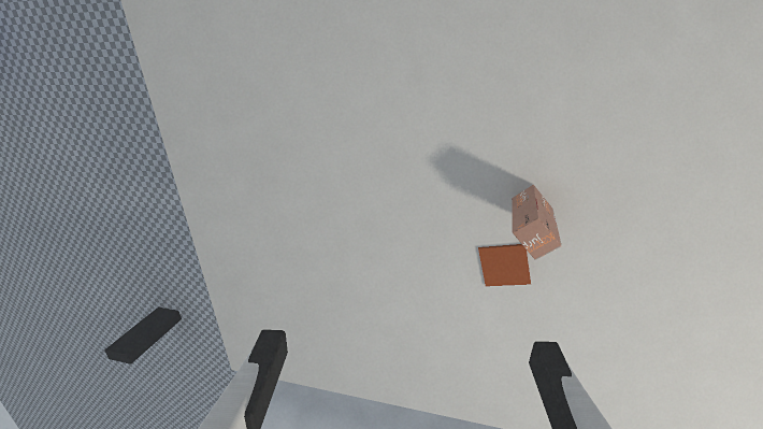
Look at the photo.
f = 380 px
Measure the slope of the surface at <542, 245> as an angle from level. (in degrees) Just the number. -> 0
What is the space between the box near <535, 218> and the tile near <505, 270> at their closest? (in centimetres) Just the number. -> 3
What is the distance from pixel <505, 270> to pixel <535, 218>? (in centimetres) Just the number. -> 16
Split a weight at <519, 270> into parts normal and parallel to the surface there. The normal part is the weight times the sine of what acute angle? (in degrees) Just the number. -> 90
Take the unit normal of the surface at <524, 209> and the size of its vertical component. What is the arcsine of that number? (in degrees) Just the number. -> 0
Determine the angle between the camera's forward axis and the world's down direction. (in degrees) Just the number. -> 32
